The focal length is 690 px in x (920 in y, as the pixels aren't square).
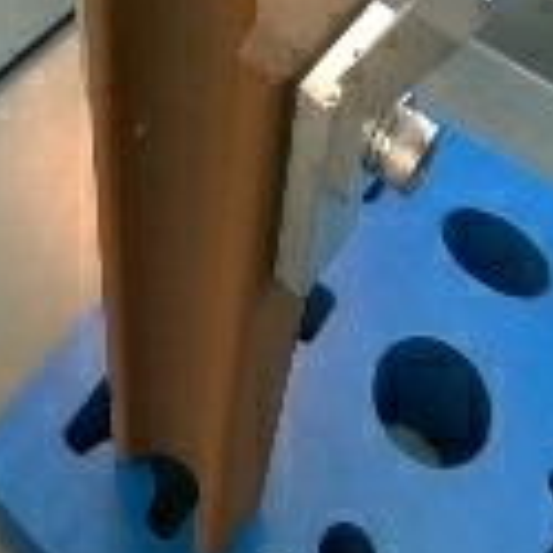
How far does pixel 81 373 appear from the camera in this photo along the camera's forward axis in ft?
0.826

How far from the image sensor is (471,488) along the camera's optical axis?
9.75 inches

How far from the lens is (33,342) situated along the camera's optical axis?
315 mm

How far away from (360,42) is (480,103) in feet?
1.126

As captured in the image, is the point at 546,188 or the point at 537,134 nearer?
the point at 546,188

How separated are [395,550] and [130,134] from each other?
0.146 meters

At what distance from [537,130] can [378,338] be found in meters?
0.201

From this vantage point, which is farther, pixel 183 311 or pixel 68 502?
pixel 68 502

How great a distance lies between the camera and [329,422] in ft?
0.834

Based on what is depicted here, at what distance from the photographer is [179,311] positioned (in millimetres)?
171

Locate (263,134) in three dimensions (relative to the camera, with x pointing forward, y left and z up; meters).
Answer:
(0.108, 0.002, 0.016)

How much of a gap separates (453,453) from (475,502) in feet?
0.171

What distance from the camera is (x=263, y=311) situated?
0.138 meters

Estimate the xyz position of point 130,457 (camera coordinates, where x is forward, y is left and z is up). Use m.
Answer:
(0.231, 0.050, -0.047)

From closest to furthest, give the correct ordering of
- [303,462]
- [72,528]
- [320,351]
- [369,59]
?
[369,59] < [72,528] < [303,462] < [320,351]

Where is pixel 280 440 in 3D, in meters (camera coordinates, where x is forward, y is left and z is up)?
(0.248, -0.001, -0.044)

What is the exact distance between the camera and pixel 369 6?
0.112 meters

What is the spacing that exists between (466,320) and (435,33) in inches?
7.58

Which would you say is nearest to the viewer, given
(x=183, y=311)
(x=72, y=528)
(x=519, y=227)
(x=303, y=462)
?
(x=183, y=311)

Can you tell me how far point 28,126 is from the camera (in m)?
0.385

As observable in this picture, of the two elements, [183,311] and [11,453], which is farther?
[11,453]

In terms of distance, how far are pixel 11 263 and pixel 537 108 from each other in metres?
0.309

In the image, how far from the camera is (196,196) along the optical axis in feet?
0.477
